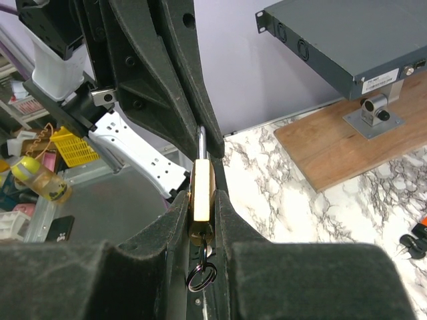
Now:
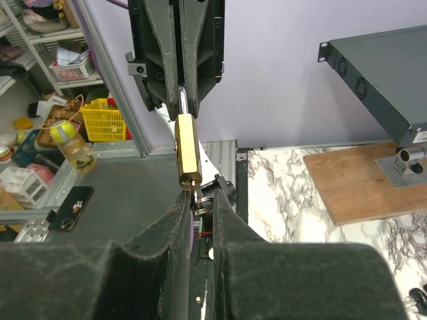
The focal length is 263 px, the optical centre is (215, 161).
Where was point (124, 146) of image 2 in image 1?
[96, 165]
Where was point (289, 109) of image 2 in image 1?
[247, 87]
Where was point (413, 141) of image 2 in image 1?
[362, 92]
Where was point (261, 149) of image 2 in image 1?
[232, 133]
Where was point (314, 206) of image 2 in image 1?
[293, 178]
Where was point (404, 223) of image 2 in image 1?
[383, 173]
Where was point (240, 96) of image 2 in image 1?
hidden
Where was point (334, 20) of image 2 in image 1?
out of view
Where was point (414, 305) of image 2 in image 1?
[406, 251]
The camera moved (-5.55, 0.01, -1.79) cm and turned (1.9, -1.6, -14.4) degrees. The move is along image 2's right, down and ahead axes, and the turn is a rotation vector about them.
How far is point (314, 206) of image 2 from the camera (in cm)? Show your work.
Same point in image 1: (293, 178)
Lens distortion: small
Corrected for the turn = (293, 178) rotated by (-1.9, 1.6, 14.4) degrees = (293, 207)
Shift in x = 293 - 314 = -21 px
Pixels from centre = 293 - 215 = 78 px
Depth = (focal length · move right - pixels from centre · move ahead) / shift = (263 · (-5.55) - 78 · (-1.79)) / (-21) = (-1459.65 - (-139.62)) / (-21) = -1320.03 / (-21) = 62.9 cm
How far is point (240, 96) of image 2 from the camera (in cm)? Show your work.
Same point in image 1: hidden, so can't triangulate
Depth ≈ 72.6 cm
